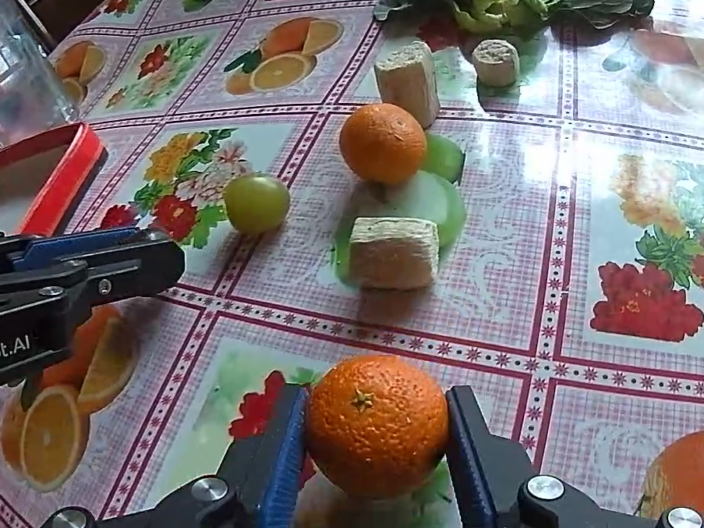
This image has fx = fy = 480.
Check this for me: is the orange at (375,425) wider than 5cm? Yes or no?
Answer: no
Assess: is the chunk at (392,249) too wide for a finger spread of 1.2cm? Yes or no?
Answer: yes
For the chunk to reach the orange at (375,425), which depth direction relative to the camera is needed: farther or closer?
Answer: closer
